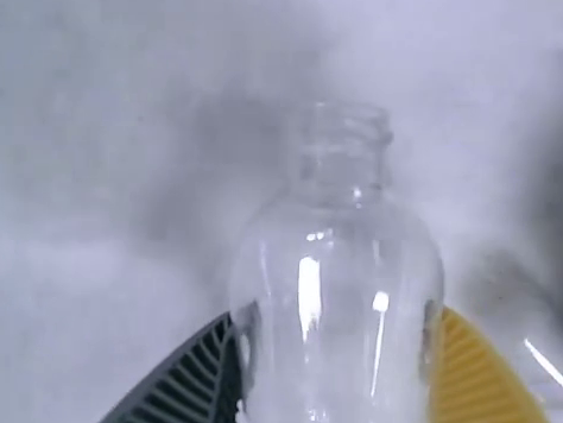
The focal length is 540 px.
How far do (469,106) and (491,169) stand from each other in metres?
0.02

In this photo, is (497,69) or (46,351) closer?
(497,69)

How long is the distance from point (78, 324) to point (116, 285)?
0.02 metres

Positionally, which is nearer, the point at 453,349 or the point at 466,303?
the point at 453,349

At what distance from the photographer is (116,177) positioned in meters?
0.12

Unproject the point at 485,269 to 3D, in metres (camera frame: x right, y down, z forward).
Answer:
(0.050, 0.014, 0.129)

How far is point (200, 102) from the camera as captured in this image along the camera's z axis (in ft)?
0.39

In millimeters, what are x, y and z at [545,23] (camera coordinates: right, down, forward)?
(54, -38, 109)

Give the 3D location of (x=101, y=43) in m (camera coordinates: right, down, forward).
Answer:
(-0.036, -0.034, 0.114)

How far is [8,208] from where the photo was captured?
12.8 cm

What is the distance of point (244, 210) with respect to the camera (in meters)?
0.13

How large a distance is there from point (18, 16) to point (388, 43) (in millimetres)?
74

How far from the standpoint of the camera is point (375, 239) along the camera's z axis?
113mm

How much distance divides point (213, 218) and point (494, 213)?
0.07m

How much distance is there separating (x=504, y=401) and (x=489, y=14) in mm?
76

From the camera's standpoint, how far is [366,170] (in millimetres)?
114

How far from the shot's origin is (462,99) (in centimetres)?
11.5

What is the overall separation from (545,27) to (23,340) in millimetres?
143

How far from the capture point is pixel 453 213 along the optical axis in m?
0.12

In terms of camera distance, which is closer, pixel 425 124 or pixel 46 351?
pixel 425 124

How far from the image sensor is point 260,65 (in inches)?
4.50
